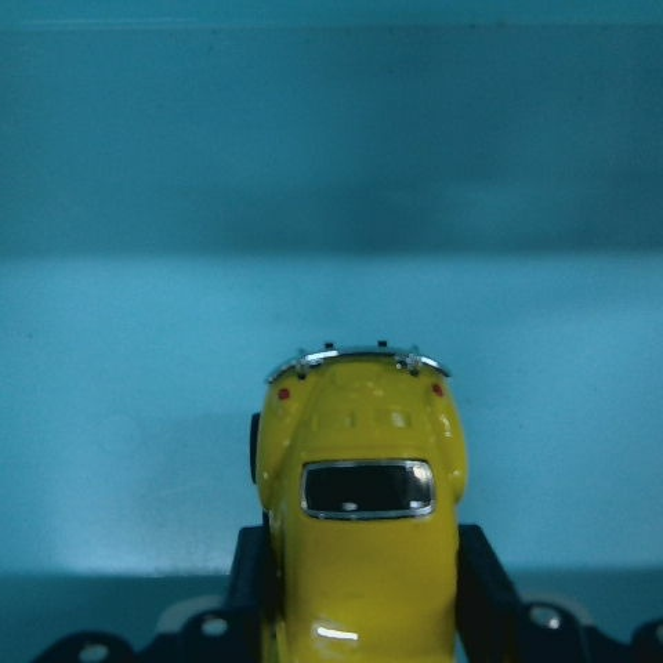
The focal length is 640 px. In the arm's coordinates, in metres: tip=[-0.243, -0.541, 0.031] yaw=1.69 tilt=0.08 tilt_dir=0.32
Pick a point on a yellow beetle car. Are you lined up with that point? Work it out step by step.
Yellow beetle car: pixel (357, 434)
Going straight down, the gripper lands at: (359, 562)
Offset right in the image ≈ -0.002 m
Offset up in the image ≈ 0.043 m
Image right, in the arm's axes = (cos(yaw), sin(yaw)) = (cos(1.69), sin(1.69)) = (-0.119, 0.993)
Image up, in the arm's axes = (-sin(yaw), cos(yaw)) = (-0.993, -0.119)
Move = offset right · image right + offset up · image up = -0.002 · (-0.119, 0.993) + 0.043 · (-0.993, -0.119) = (-0.042, -0.007) m
New position = tip + move = (-0.243, -0.541) + (-0.042, -0.007) = (-0.285, -0.548) m
Distance to move = √((-0.042)² + (-0.007)²) = 0.043 m
Lined up (within 0.02 m)? 0.043 ≥ 0.02, so no
